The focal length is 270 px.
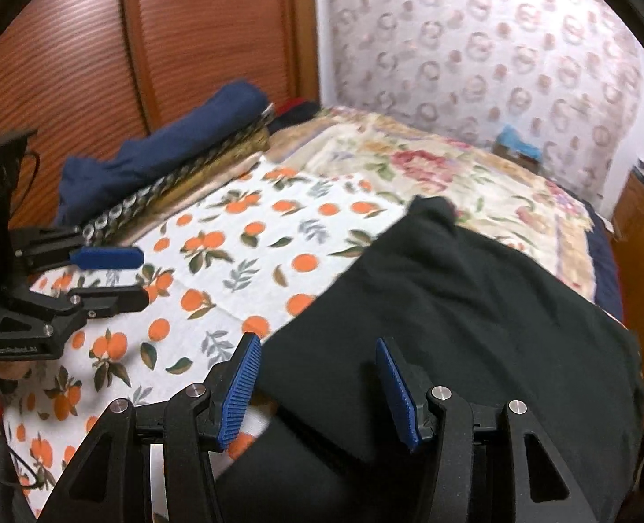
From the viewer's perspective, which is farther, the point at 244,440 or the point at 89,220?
the point at 89,220

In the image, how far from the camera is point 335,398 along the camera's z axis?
0.12 m

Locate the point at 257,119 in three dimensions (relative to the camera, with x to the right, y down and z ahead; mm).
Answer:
(-82, -184, 308)

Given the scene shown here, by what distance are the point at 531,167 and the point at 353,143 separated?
1.13 m

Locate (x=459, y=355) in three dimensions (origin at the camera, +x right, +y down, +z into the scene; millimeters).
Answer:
(76, 51, 128)

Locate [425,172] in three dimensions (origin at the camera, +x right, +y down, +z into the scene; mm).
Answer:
(368, -319, 884)

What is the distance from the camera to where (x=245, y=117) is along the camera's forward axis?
28.6 cm

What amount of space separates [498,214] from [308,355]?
83.9 centimetres

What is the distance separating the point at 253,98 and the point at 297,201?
0.15 metres

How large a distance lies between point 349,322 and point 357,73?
2181 millimetres

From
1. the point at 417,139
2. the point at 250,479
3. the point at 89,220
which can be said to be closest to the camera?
the point at 250,479

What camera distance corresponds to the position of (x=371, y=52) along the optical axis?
1537 millimetres

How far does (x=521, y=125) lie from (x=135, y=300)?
6.710ft

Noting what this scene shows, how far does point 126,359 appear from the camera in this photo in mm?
161

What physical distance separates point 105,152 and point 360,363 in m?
0.91

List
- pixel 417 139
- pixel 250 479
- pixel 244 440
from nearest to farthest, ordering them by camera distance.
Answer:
pixel 250 479, pixel 244 440, pixel 417 139

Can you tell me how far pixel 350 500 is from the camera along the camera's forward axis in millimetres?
87

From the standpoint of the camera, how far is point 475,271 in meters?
0.17

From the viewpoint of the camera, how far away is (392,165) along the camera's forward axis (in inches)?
35.81

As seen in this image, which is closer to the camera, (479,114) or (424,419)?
(424,419)

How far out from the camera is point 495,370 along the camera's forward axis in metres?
0.12

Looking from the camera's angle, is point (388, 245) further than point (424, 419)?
Yes

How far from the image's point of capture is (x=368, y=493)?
0.291ft
